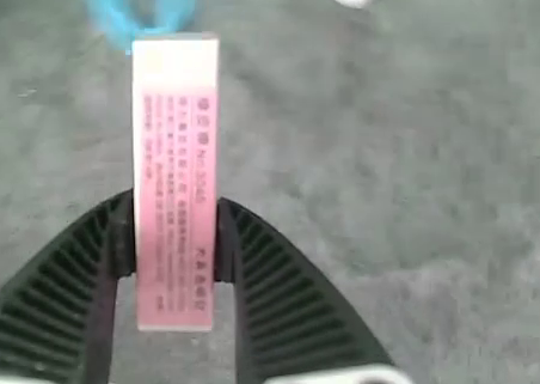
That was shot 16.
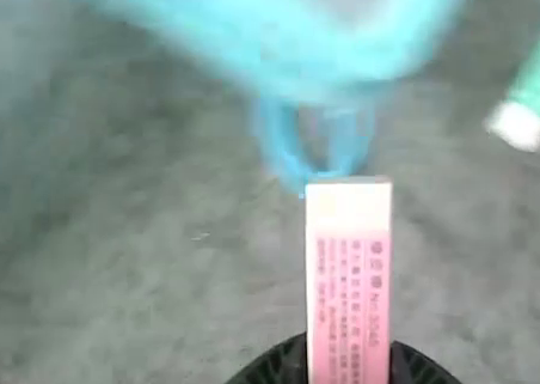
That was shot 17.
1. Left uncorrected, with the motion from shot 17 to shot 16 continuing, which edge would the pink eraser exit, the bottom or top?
top
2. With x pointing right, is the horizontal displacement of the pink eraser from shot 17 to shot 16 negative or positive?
negative
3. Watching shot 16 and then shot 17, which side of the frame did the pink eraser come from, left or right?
left
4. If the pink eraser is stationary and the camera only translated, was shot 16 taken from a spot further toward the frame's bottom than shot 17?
yes
